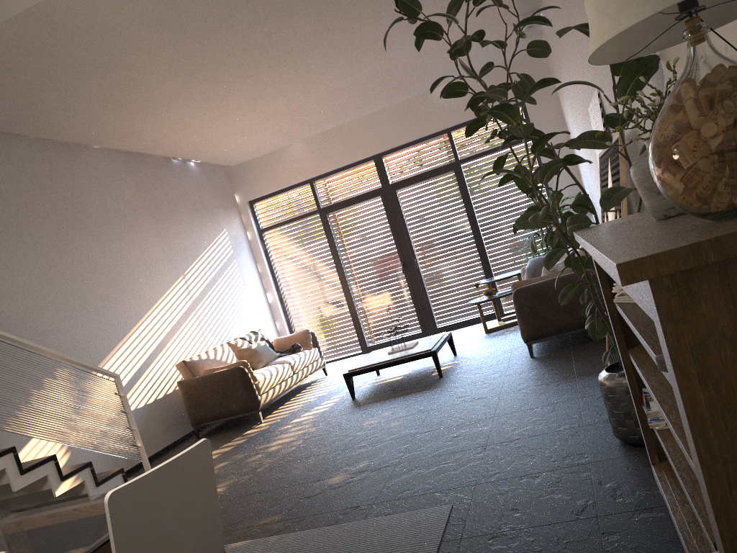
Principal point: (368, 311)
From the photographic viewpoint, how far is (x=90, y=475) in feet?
15.8

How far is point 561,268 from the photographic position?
625 cm

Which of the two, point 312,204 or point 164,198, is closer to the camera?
point 164,198

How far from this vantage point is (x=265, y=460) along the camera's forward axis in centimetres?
536

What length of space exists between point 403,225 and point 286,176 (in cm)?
202

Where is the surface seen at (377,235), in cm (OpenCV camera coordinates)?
(14, -119, 998)

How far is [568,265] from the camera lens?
3.32 metres

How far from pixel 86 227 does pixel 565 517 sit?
5.92 meters

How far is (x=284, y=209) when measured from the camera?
10335 mm

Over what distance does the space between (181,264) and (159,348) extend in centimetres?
139

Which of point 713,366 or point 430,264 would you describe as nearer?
point 713,366

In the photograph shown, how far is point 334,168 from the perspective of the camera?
983cm

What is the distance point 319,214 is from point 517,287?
187 inches

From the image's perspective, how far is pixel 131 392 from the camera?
6.81 meters

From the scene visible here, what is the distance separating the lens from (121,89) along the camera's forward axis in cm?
559

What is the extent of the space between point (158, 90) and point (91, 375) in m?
2.69

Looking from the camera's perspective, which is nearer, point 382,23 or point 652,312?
point 652,312

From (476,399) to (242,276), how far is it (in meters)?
5.55

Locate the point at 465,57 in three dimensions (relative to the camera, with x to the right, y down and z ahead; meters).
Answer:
(1.20, -3.14, 7.87)

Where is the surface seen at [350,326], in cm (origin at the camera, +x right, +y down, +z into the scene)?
(-29, 24, 1032)

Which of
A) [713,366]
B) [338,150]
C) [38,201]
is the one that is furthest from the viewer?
[338,150]

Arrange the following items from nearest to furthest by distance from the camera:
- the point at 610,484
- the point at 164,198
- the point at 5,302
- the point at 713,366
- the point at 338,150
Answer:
the point at 713,366, the point at 610,484, the point at 5,302, the point at 164,198, the point at 338,150

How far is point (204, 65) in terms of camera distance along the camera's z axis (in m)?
5.62
